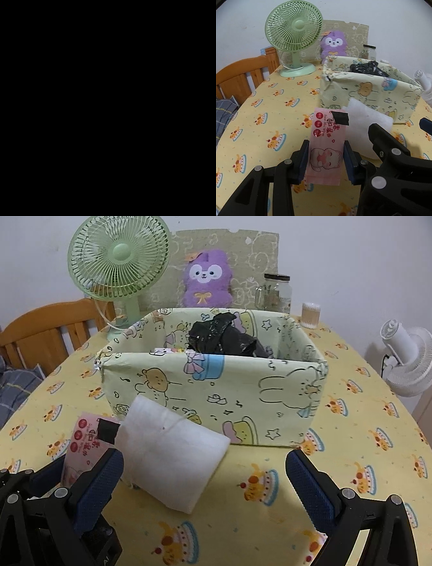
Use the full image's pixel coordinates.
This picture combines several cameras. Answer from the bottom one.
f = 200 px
- Taking 0.6 m as the threshold, is the green desk fan at (119, 267) beyond it from the camera? True or false?
- False
- Estimate how far from the lens the wooden bed rail at (44, 332) is. Answer in metres. Round it.
- 0.60 m
- Figure out whether the crumpled black bag at (222, 338) or the purple plush toy at (207, 280) is nearer the camera.
- The crumpled black bag
